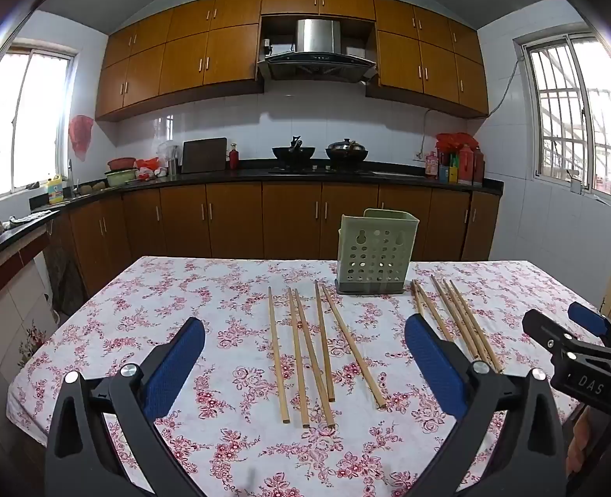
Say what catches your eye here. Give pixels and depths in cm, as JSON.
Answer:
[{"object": "perforated pale-green plastic utensil holder", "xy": [374, 255], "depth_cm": 39.2}, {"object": "floral pink-and-white tablecloth", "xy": [169, 292], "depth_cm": 39.0}]

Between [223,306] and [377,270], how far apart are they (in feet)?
0.87

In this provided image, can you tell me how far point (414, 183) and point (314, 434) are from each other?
1603 millimetres

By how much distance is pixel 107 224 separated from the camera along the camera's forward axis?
1.27 m

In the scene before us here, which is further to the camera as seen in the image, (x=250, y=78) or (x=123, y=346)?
(x=250, y=78)

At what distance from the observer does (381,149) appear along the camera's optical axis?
74.83 inches

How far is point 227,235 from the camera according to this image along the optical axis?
155.0 cm

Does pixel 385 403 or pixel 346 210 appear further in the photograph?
pixel 346 210

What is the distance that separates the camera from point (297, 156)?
1558 millimetres

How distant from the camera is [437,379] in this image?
74 millimetres

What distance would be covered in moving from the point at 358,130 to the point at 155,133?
73.94 inches

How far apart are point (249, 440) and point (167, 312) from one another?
252 mm

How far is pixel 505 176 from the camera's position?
4.617 feet

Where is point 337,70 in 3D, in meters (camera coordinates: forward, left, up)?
(1.451, -0.243, 1.346)

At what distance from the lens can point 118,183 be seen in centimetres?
158.8

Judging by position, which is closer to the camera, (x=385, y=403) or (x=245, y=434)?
(x=245, y=434)

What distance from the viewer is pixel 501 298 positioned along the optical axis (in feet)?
1.24

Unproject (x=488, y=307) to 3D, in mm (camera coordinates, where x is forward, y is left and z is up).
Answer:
(354, -352, -112)
